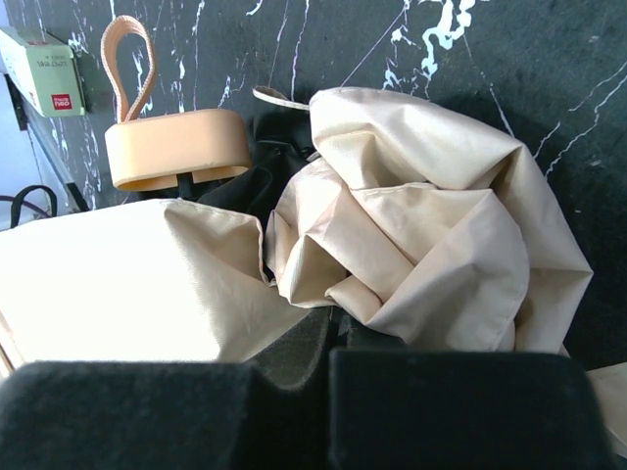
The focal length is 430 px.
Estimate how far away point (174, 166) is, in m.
0.16
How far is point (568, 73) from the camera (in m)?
0.09
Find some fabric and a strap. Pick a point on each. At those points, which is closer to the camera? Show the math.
Fabric: pixel (419, 237), depth ≈ 9.6 cm
Strap: pixel (266, 93), depth ≈ 15.5 cm
Compare the depths: 9.6 < 15.5
Answer: fabric
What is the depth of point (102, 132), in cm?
35.8
